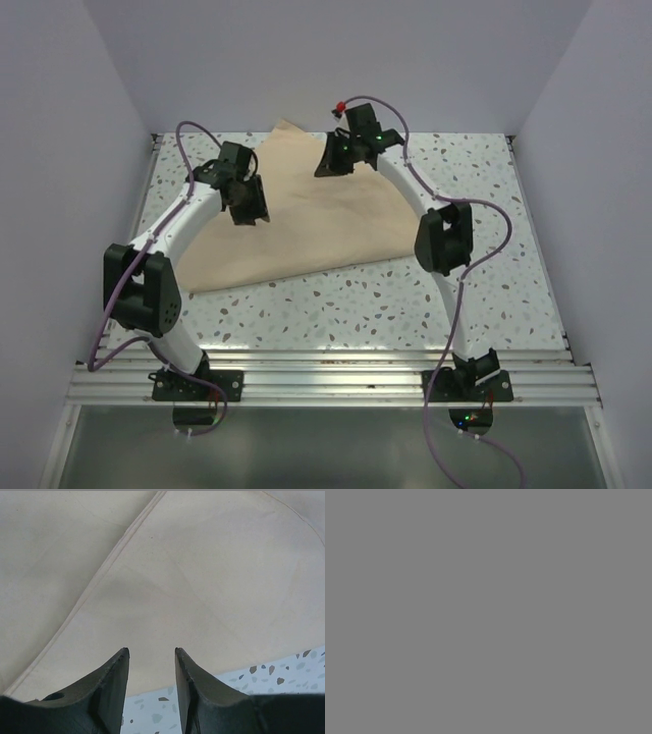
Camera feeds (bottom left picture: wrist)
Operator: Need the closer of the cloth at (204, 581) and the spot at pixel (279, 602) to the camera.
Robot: The cloth at (204, 581)
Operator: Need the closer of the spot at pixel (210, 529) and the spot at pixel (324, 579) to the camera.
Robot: The spot at pixel (210, 529)
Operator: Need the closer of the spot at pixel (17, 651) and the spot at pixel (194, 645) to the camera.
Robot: The spot at pixel (17, 651)
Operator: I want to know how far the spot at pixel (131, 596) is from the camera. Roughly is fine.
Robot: ~0.25 meters
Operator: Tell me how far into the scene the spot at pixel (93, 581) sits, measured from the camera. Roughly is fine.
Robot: ~0.23 meters
